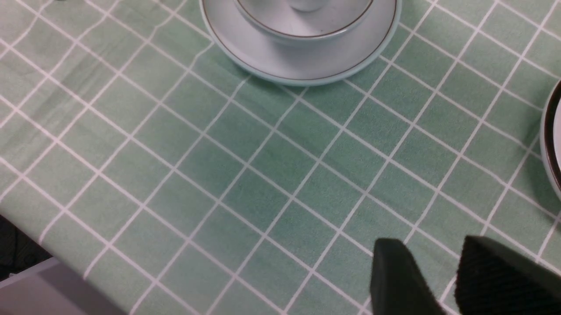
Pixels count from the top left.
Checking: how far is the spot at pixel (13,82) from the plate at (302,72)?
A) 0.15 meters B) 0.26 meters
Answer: B)
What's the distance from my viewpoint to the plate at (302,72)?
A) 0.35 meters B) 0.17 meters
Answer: A)
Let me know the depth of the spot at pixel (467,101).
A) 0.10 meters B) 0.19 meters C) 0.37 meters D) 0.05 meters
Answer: C)
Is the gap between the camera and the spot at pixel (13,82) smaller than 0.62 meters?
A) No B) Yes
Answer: B)
